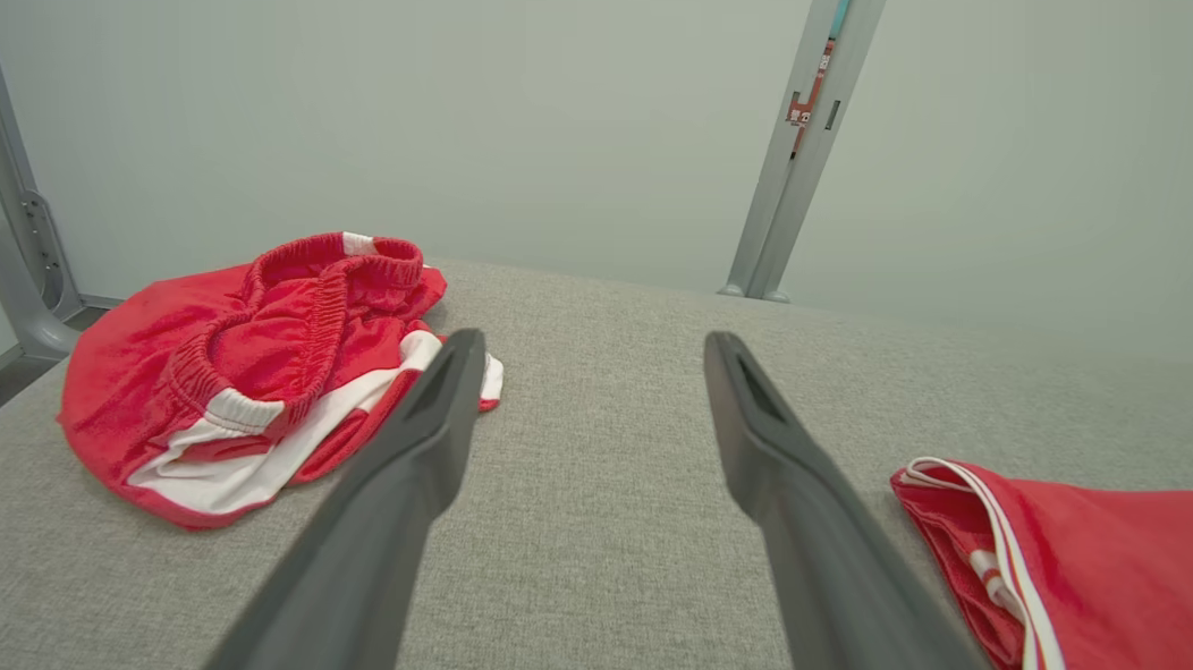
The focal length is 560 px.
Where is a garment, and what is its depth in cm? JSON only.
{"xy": [182, 383], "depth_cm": 20.8}
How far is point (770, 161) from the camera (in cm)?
68.6
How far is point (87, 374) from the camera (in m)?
0.23
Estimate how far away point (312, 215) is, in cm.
73.7
